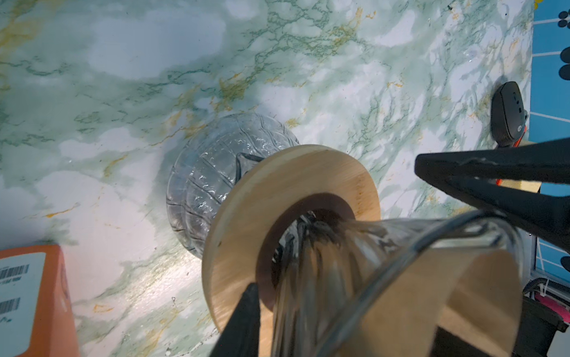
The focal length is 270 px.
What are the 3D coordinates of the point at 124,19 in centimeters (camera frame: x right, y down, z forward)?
(-9.7, -9.1, 15.9)

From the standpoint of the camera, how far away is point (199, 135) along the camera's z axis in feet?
0.640

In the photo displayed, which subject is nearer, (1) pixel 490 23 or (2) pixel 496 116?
(1) pixel 490 23

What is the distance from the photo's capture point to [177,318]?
0.240m

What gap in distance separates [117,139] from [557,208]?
0.771ft

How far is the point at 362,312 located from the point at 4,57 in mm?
200

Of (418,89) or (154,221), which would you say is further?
(418,89)

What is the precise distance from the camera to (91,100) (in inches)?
6.49

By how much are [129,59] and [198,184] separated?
0.278 ft

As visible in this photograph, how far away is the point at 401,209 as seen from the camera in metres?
0.359

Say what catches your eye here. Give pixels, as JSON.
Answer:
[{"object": "coffee filter", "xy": [457, 295]}, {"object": "glass jug", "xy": [208, 174]}, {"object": "dripper", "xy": [312, 272]}, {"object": "wooden ring", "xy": [288, 180]}]

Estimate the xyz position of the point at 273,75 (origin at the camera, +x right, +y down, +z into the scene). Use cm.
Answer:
(-0.9, -8.0, 21.6)

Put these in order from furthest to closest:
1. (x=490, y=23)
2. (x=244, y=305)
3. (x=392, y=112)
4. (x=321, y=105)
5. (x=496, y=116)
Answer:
1. (x=496, y=116)
2. (x=490, y=23)
3. (x=392, y=112)
4. (x=321, y=105)
5. (x=244, y=305)

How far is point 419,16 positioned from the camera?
0.916ft

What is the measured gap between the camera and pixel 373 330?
6.7 cm

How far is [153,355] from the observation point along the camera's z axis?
0.786 ft

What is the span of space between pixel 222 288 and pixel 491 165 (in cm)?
11.4

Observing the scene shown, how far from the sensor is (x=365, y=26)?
24.7cm
